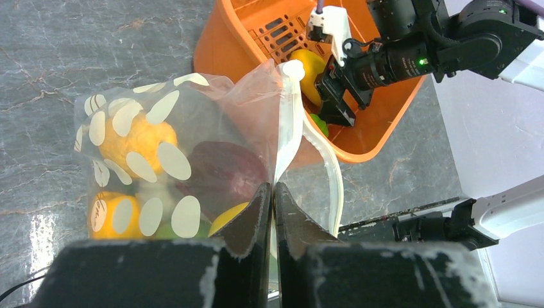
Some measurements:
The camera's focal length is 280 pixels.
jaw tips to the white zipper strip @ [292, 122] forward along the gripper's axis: 0.024 m.
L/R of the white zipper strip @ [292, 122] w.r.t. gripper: Right.
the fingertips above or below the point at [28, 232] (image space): Above.
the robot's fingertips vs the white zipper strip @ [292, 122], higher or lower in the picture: Lower.
